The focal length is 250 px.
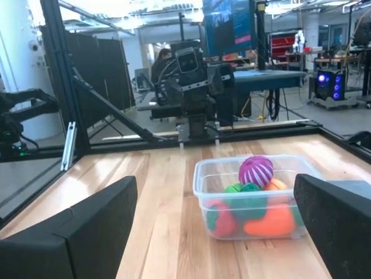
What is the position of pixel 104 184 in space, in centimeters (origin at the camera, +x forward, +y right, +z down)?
(57.3, -18.2, 10.3)

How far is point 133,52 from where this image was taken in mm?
4528

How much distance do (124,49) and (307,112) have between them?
3360 mm

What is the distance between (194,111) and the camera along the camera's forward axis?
2.442 feet

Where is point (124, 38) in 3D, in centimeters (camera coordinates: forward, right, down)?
(444.3, -106.0, -176.6)

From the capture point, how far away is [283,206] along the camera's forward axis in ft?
1.05

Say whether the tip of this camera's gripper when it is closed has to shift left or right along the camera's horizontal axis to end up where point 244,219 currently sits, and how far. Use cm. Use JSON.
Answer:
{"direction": "right", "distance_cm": 6.6}

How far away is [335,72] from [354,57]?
1.170ft

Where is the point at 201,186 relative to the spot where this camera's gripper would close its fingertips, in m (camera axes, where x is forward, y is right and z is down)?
(0.268, 0.010, 0.052)

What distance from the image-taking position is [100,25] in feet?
14.30

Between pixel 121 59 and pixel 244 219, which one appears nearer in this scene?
pixel 244 219

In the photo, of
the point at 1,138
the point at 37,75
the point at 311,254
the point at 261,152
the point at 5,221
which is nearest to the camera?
the point at 311,254

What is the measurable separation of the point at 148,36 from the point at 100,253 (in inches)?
190.80

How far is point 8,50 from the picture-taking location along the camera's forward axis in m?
3.35

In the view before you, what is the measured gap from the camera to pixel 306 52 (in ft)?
14.50

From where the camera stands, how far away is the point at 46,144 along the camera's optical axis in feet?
2.86

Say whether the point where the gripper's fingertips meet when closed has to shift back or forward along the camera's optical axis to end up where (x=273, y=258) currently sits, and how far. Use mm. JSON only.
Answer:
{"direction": "forward", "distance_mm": 208}

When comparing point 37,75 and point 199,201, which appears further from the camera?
point 37,75

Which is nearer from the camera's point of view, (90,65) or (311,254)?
(311,254)

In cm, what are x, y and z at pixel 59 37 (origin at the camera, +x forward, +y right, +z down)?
(69.3, -34.2, -27.9)

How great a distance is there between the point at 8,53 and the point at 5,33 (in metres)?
0.25

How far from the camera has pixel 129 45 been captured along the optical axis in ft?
14.73

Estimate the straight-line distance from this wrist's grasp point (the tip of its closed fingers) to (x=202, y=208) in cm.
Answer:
23.7

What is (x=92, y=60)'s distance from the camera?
3.71m

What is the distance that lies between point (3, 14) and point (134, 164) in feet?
12.42

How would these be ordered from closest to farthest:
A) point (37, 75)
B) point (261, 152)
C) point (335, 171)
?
point (335, 171)
point (261, 152)
point (37, 75)

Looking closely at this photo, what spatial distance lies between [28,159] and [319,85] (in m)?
4.58
